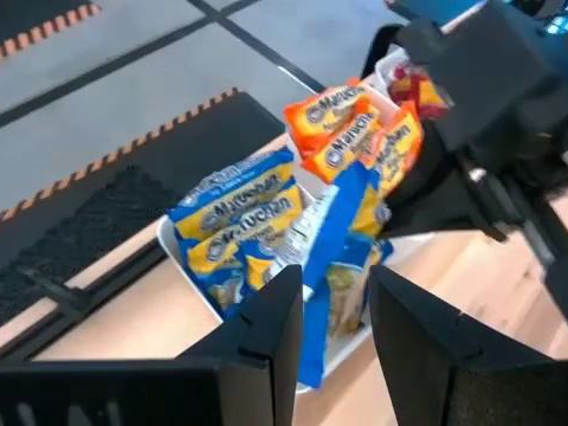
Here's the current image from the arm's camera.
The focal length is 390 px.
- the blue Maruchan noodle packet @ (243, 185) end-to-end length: 5.3 inches
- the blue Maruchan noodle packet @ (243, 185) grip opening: 1.8 inches
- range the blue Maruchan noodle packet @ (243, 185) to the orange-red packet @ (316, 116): 4.8 inches
